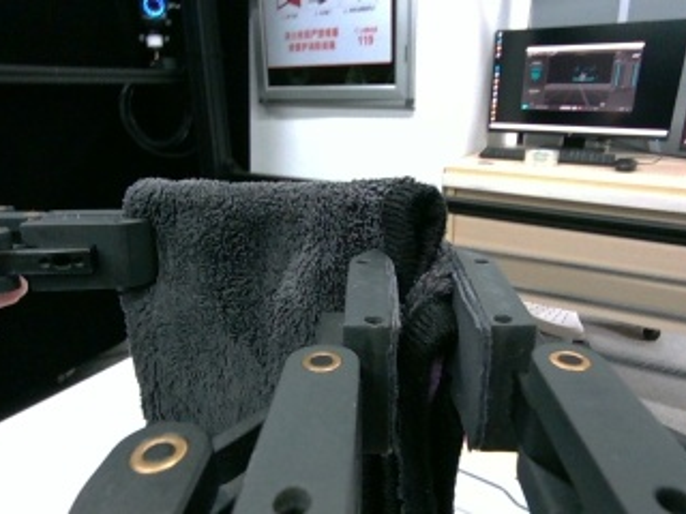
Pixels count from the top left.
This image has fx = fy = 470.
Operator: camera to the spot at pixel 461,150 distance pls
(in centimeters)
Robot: ~163.7 cm
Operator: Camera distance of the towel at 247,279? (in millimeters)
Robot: ~157 mm
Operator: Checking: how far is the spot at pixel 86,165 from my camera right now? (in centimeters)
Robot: ~143.5 cm
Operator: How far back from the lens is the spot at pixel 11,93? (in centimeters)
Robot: ~123.8 cm
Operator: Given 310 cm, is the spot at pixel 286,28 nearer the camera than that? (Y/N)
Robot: Y
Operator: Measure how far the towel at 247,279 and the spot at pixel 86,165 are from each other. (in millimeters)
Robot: ~1494 mm
